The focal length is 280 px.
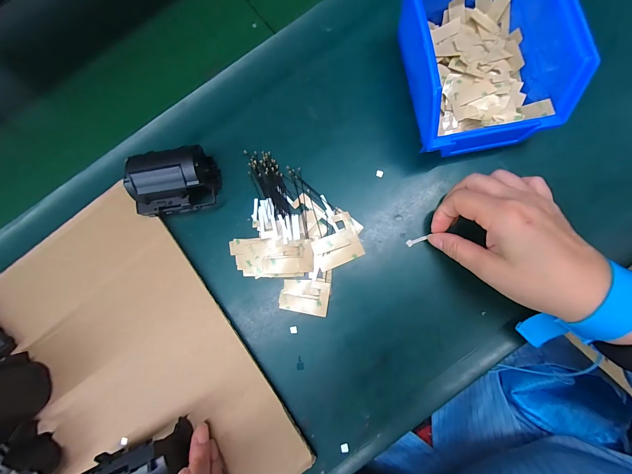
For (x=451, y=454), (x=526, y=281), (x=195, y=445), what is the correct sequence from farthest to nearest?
(x=451, y=454)
(x=195, y=445)
(x=526, y=281)

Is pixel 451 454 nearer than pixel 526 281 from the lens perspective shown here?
No

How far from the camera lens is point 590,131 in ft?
0.819

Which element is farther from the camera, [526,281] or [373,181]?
[373,181]

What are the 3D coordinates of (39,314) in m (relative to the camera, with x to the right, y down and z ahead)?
(-0.261, 0.073, 0.267)

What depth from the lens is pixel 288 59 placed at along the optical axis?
11.12 inches

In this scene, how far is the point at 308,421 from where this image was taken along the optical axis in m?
0.237

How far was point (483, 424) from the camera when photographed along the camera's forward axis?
0.250 m

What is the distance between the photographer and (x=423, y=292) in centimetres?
24.6

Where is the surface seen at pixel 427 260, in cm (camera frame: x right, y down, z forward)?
(9.8, 2.1, 24.8)

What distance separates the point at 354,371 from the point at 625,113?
33.2 cm

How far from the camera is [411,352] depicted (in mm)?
242

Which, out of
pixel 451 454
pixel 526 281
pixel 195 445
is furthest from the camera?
pixel 451 454

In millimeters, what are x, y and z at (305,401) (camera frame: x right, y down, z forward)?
(-9, 139, 240)

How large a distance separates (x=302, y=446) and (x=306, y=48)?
362 mm

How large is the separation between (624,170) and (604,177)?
0.64 inches

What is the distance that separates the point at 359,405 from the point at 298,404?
5.2cm

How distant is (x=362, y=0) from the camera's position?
0.924 ft

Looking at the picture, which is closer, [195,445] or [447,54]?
[195,445]

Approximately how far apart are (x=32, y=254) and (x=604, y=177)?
0.522 metres

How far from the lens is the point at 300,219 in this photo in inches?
10.14

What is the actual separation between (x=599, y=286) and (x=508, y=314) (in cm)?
7.4

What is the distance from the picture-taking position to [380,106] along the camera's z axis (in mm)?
269
